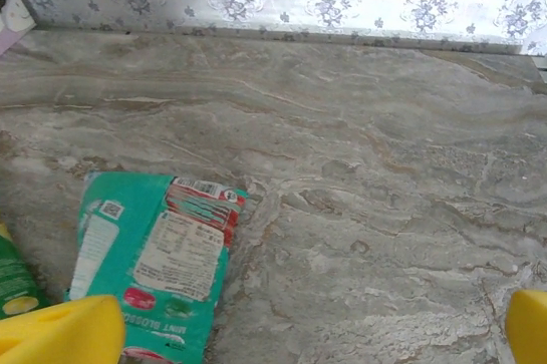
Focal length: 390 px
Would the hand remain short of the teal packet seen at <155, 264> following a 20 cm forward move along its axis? No
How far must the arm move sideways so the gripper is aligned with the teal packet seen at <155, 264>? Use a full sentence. The TCP must translate sideways to align with the teal packet seen at <155, 264>, by 10 cm left.
